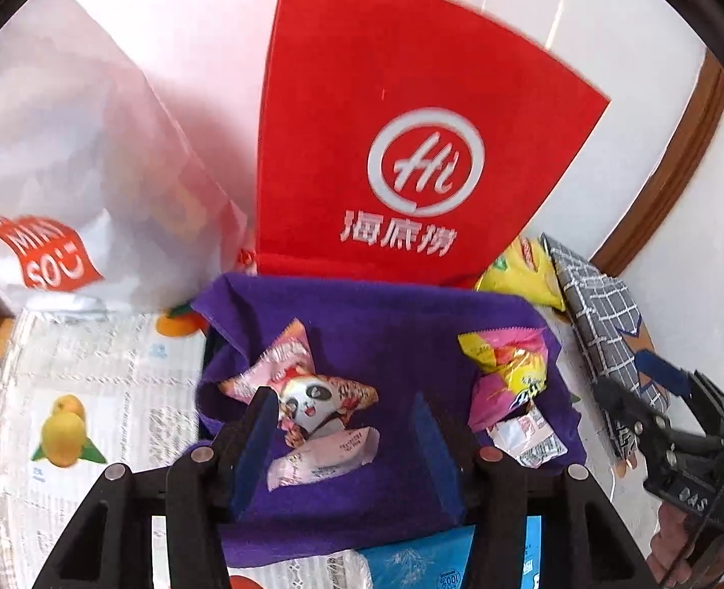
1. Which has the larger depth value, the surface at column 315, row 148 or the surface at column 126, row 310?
the surface at column 126, row 310
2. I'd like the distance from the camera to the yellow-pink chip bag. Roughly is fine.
about 23 cm
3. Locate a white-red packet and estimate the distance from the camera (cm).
column 528, row 434, 23 cm
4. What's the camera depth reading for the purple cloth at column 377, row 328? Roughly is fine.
about 29 cm
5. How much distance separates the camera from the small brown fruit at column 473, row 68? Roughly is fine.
not in this picture
